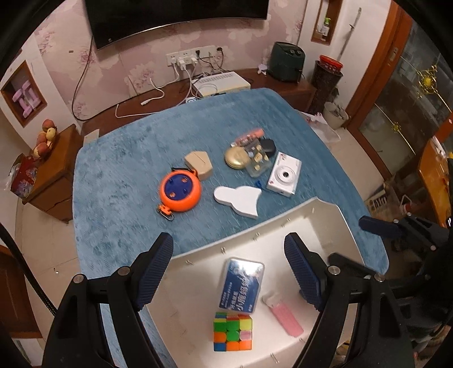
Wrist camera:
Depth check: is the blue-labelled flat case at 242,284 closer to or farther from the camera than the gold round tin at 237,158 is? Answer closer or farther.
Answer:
Closer
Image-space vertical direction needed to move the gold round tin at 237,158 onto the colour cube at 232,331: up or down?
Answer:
Down
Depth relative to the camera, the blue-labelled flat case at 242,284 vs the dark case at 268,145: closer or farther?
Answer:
Closer
